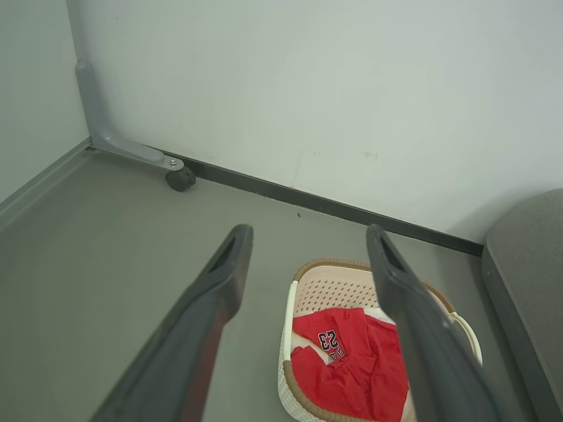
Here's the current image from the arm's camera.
Could you estimate how far the spot at pixel (247, 336) is from the camera?

Around 19.1 inches.

distance from the spot at pixel (325, 84) to the spot at pixel (538, 152)?

Around 18.8 inches.

What depth does the camera see the spot at pixel (374, 121) at?

Around 22.7 inches.

How far from the camera would you say the spot at pixel (231, 202) is?

Around 27.8 inches.

Give me the depth of the spot at pixel (538, 152).

Around 21.5 inches.

The spot at pixel (375, 141) — depth?

Around 23.8 inches.

Distance of the spot at pixel (134, 63) from the lens?

Around 23.1 inches.

